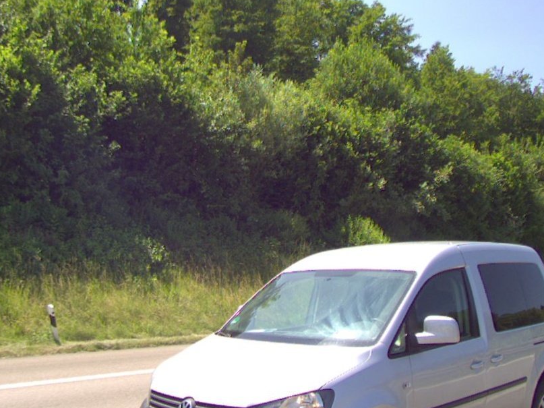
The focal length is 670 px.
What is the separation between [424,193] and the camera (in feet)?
122

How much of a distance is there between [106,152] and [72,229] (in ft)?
11.0

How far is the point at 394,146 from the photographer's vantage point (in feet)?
119

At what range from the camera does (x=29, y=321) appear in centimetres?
1595

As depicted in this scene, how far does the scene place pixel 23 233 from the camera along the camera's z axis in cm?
1928

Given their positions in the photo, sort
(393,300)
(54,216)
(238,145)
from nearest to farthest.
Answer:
(393,300) → (54,216) → (238,145)

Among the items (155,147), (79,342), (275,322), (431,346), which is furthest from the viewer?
(155,147)

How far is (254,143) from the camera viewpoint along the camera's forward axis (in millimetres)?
29057

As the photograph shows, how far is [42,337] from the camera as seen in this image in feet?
45.9

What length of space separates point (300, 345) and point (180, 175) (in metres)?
22.8

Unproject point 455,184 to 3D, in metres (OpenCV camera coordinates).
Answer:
(10.19, -0.96, 40.08)

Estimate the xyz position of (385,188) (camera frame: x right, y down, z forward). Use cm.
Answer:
(588, -72, 3717)

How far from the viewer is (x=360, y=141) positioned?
118ft

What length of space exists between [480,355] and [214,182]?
2403 cm

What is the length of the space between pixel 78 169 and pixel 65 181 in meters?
1.92

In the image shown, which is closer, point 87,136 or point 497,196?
point 87,136

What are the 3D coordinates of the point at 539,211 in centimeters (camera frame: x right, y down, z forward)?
(1881, 66, 5097)

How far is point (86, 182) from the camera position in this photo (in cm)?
2318

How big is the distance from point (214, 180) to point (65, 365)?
716 inches

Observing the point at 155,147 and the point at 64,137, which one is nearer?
the point at 64,137

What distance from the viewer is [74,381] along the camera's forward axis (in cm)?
929

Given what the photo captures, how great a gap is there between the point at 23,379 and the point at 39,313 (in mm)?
7612

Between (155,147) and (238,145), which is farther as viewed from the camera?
(238,145)
